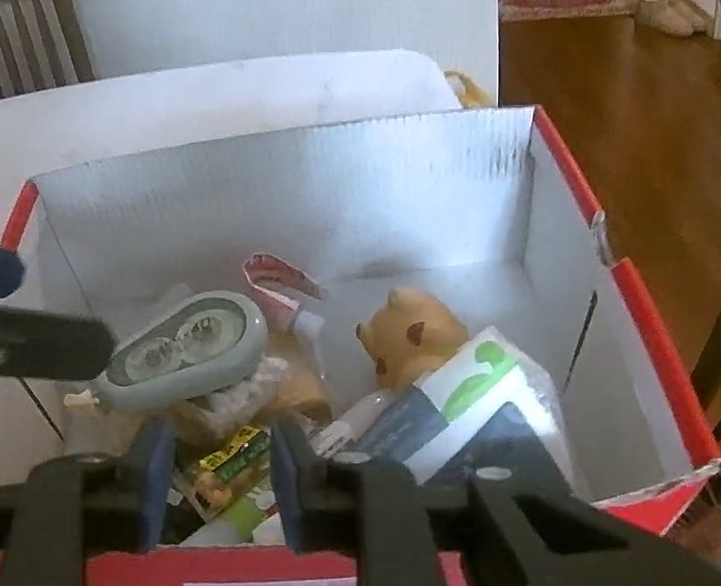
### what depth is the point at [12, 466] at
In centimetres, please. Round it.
~26 centimetres

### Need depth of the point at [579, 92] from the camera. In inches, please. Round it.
~69 inches

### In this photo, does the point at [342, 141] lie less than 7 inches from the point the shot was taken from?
No

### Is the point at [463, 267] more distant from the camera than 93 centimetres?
No

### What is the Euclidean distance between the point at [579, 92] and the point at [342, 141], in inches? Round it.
~65 inches

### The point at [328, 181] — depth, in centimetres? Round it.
~35 centimetres

